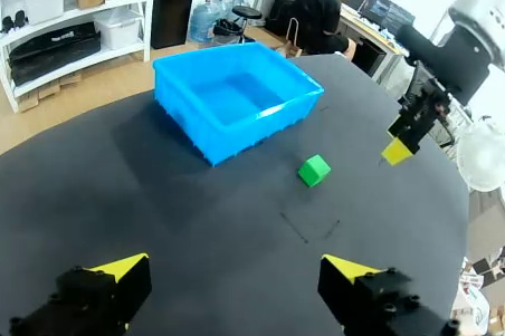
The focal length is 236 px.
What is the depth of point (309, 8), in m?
1.315
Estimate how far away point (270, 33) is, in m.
2.508
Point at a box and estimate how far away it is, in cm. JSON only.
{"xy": [235, 128], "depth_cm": 25.2}
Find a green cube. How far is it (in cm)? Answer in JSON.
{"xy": [315, 169], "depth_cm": 30.3}
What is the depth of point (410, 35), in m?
0.162
